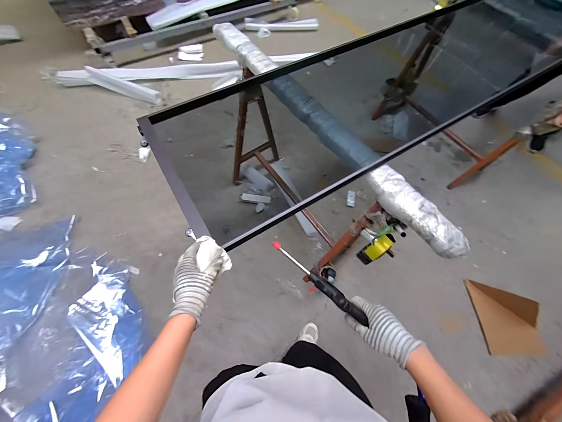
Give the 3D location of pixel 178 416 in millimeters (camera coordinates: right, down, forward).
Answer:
(-520, 1040, 1217)

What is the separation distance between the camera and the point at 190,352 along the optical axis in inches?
48.29

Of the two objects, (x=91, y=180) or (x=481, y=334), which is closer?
(x=481, y=334)

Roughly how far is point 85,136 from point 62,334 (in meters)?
1.402

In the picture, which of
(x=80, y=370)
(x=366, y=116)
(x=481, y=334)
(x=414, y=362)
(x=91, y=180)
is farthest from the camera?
(x=366, y=116)

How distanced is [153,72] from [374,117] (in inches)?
78.14

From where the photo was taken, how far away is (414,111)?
6.298 ft

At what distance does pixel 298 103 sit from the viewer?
0.851 meters

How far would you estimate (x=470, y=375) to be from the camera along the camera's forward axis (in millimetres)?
1250

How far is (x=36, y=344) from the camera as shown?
122.2 centimetres

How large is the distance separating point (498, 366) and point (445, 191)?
3.485 feet

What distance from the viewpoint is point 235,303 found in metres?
1.325

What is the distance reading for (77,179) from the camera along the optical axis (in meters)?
1.683

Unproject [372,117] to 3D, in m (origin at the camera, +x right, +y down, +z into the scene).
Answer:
(0.756, -0.775, 1.994)

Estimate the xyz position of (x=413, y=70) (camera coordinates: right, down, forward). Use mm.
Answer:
(967, -1022, 1755)

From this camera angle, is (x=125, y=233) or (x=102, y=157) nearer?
(x=125, y=233)

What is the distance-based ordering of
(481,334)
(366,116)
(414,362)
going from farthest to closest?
(366,116) → (481,334) → (414,362)

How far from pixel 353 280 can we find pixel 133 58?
8.774ft

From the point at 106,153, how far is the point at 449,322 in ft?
8.129

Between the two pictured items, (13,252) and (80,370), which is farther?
(13,252)

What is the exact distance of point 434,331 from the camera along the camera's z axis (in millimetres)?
1297

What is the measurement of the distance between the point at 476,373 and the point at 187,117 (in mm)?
2382

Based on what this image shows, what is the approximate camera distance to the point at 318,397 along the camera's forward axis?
1.107ft
